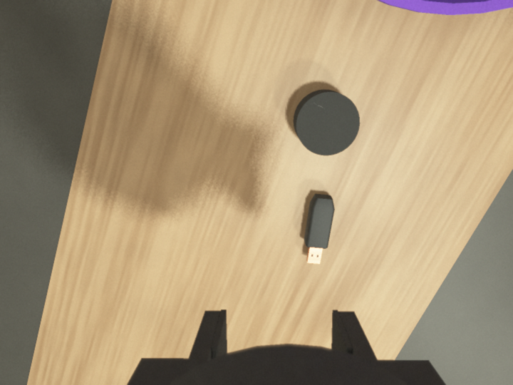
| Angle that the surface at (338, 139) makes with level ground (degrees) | 0 degrees |
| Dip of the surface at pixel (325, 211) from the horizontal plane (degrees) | 3 degrees |
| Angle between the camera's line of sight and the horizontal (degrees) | 70 degrees |
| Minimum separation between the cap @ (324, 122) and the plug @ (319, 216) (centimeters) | 2.8 cm |
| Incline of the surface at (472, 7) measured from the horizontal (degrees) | 0 degrees |
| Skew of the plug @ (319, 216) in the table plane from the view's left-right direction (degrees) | 84 degrees |
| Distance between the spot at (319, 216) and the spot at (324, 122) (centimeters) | 5.7 cm |
